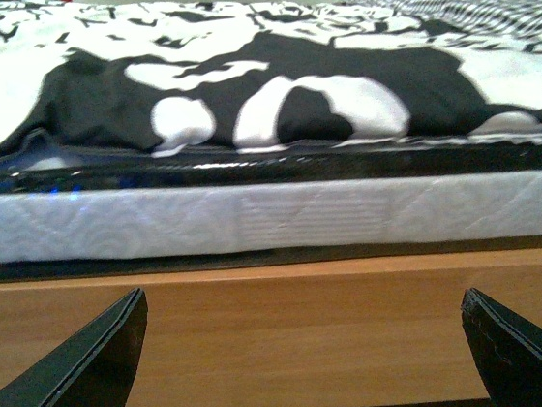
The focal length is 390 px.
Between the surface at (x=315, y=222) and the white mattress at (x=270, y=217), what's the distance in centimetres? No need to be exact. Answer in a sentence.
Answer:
I get 3cm.
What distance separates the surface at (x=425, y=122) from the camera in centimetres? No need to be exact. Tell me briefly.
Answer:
Approximately 25cm.
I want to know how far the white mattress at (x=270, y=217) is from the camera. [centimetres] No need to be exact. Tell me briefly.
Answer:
Somewhere near 25cm.
